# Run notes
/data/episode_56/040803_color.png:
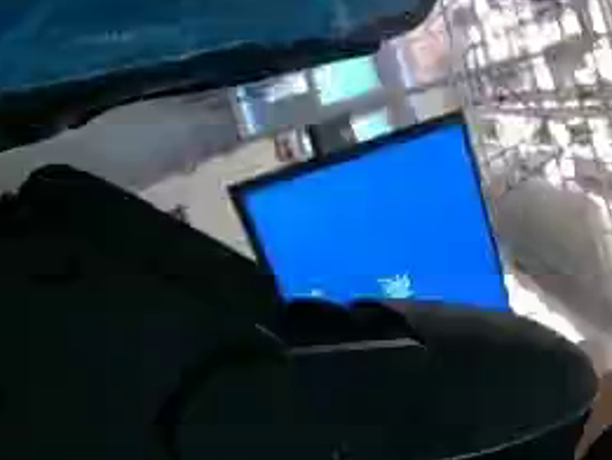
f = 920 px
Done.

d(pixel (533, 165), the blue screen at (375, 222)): 4.9 m
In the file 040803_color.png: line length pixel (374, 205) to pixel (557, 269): 5.0 m
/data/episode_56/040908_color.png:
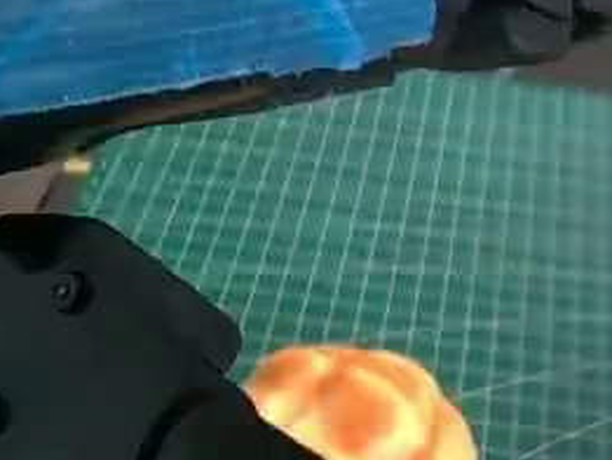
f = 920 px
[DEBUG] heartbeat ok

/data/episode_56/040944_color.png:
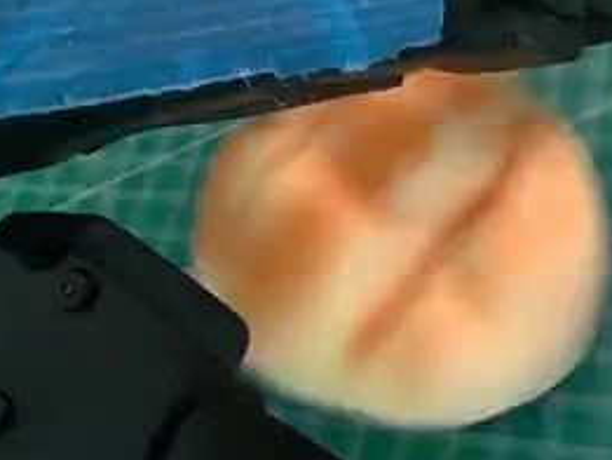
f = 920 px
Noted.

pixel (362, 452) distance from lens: 0.2 m
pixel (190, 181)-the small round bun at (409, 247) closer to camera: the small round bun at (409, 247)
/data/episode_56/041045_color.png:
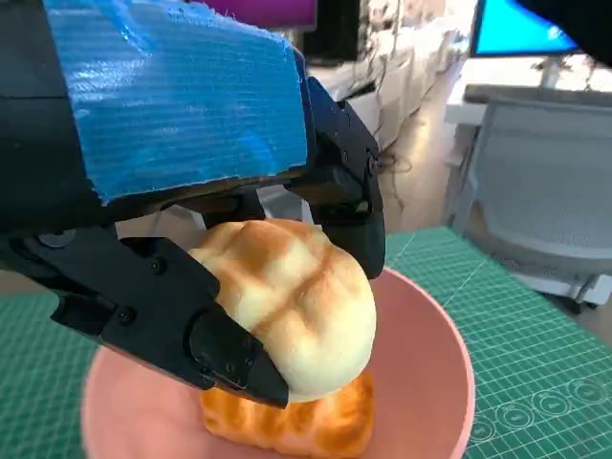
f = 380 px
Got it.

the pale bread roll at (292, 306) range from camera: 0.1 m
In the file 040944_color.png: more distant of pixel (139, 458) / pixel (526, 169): pixel (526, 169)
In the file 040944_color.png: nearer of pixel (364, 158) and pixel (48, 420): pixel (48, 420)
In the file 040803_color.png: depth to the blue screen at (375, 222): 1.3 m
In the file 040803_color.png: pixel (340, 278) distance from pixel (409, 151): 0.2 m
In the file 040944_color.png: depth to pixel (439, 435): 0.2 m
